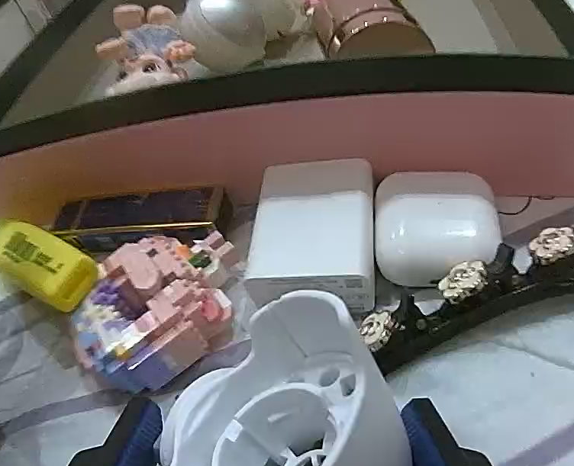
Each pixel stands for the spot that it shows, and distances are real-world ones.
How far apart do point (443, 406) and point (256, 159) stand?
107 mm

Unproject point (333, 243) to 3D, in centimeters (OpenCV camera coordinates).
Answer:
(1.4, 0.3, 14.5)

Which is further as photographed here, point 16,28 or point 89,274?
point 16,28

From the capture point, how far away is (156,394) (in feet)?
0.466

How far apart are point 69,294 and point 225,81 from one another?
8.9 centimetres

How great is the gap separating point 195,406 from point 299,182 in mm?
93

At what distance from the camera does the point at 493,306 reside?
0.126 meters

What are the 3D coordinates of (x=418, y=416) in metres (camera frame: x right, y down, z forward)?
(0.029, 0.040, 0.095)

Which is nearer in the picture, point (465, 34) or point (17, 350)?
point (17, 350)

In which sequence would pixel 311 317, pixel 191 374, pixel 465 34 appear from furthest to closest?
pixel 465 34, pixel 191 374, pixel 311 317

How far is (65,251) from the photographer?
0.512ft

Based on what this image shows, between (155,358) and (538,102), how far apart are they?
146mm

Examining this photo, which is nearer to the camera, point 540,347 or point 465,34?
point 540,347

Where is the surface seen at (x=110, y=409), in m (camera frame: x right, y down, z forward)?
(-0.059, 0.058, 0.141)

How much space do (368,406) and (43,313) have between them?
152 millimetres

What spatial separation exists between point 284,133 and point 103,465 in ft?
0.394

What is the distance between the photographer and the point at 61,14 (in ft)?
0.889

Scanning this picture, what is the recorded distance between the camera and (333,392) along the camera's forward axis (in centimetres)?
9.1

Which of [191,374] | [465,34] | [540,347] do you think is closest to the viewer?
[540,347]

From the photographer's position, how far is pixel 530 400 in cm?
11.4

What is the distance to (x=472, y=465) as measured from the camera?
0.249 feet

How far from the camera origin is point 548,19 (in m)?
0.165

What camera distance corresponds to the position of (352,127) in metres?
0.156
